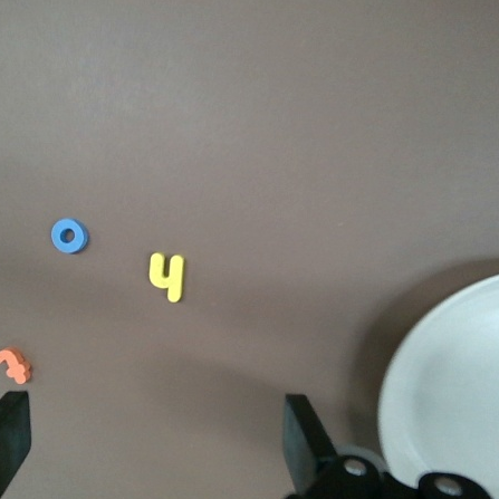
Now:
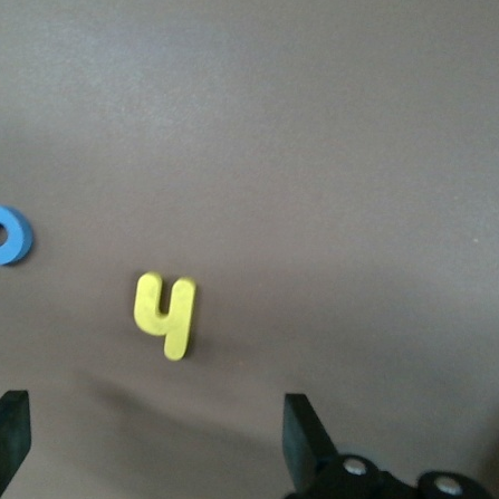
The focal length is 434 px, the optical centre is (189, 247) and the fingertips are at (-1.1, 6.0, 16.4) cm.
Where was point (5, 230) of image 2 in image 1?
[72, 232]
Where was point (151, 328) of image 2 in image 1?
[159, 284]
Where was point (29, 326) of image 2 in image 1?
[88, 288]
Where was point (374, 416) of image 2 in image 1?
[288, 335]
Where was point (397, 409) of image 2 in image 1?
[301, 330]
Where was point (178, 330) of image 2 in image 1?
[175, 285]
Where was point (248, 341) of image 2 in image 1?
[216, 290]
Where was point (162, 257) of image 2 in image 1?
[164, 243]
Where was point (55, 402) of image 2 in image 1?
[105, 332]
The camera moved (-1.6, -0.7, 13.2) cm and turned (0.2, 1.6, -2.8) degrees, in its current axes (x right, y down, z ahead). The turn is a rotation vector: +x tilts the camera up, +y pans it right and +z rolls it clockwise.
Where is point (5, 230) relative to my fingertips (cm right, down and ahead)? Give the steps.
Same point in image 1: (72, 232)
Lens distortion: small
Corrected for the turn = (72, 232) rotated by (-0.2, -1.6, 2.8) degrees = (60, 227)
Shift in x = 60 - 5 = 55 px
Pixels from centre = 60 - 189 = -129 px
Depth = (focal length × move right - pixels from centre × move ahead) / shift = (434 × (-1.6) - (-129) × 13.2) / 55 = (-694.4 - (-1702.8)) / 55 = 1008.4 / 55 = 18.3 cm
Right of the camera = (x - centre x) × depth / focal length = (5 - 189) × 18.3 / 434 = -7.8 cm
Down from the camera = (y - centre y) × depth / focal length = (230 - 247) × 18.3 / 434 = -0.7 cm
From the fingertips = (right, down, depth) - fingertips = (-7.8, -0.7, 18.3) - (-1.1, 6.0, 16.4) = (-6.7, -6.7, 1.9) cm
Would closing now pinch that exact spot? no
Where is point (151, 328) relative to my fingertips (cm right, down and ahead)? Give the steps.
Same point in image 1: (159, 284)
Lens distortion: small
Corrected for the turn = (159, 284) rotated by (-0.2, -1.6, 2.8) degrees = (145, 284)
Shift in y = 284 - 328 = -44 px
Pixels from centre = 284 - 247 = 37 px
Depth = (focal length × move down - pixels from centre × move ahead) / shift = (434 × (-0.7) - 37 × 13.2) / (-44) = (-303.8 - 488.4) / (-44) = -792.2 / (-44) = 18.0 cm
Right of the camera = (x - centre x) × depth / focal length = (151 - 189) × 18.0 / 434 = -1.6 cm
Down from the camera = (y - centre y) × depth / focal length = (328 - 247) × 18.0 / 434 = 3.4 cm
From the fingertips = (right, down, depth) - fingertips = (-1.6, 3.4, 18.0) - (-1.1, 6.0, 16.4) = (-0.5, -2.6, 1.6) cm
Would closing now pinch that exact spot? no
